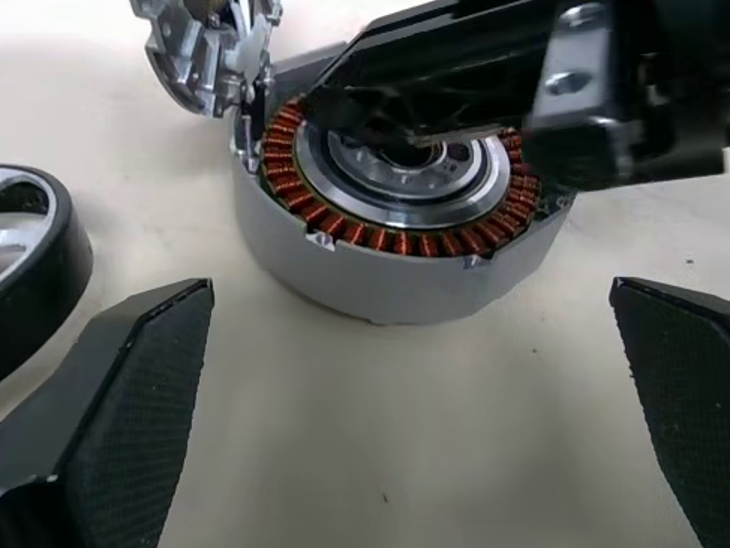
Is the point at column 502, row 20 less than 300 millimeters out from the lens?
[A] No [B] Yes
[B]
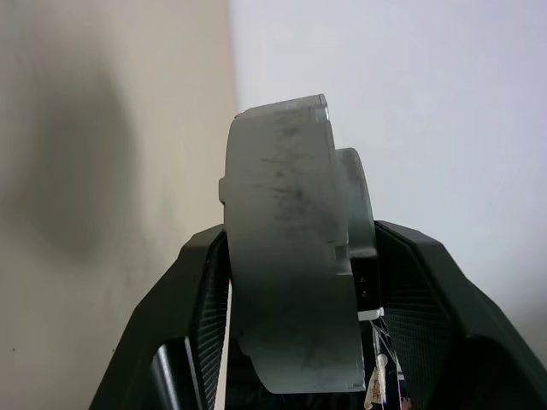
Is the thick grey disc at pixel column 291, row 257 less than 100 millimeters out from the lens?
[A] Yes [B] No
[A]
